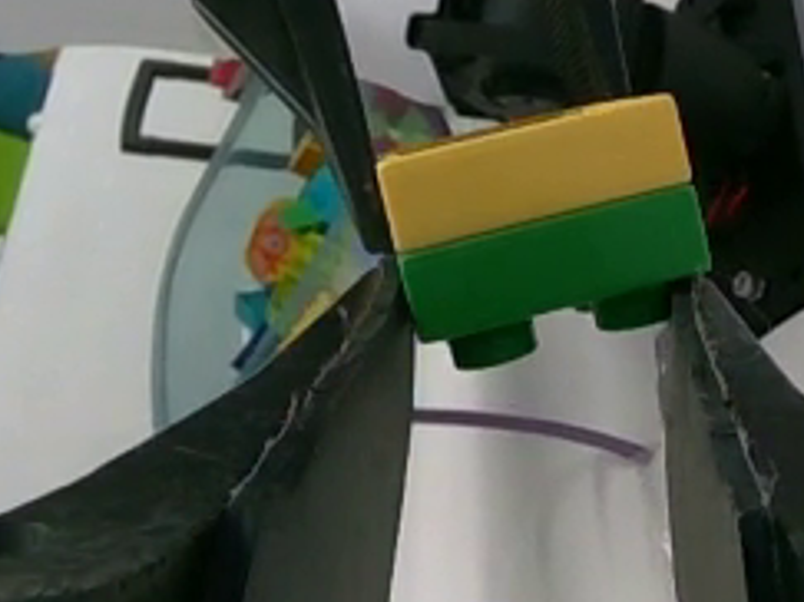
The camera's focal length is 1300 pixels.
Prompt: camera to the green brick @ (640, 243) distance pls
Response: approximately 13.9 cm

